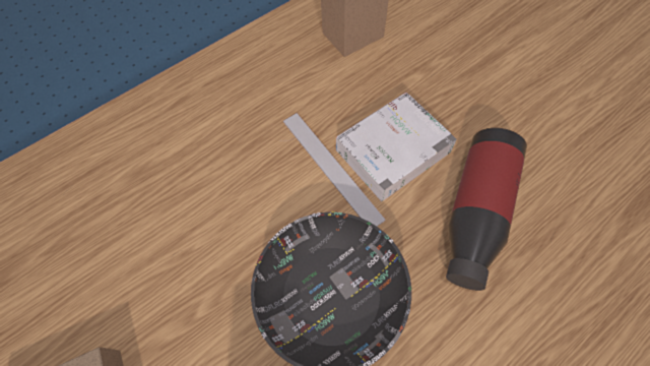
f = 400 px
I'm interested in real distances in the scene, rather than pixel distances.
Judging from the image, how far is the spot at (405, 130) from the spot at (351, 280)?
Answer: 5.7 inches
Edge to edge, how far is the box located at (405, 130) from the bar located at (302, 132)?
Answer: 0.3 inches
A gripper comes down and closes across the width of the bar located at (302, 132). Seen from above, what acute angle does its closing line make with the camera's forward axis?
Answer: 55 deg
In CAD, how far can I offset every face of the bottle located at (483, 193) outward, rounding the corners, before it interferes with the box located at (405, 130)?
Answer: 0.5 inches
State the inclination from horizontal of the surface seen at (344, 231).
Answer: 52 deg
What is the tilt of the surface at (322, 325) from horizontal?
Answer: 0 deg
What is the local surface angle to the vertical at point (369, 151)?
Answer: 90 deg
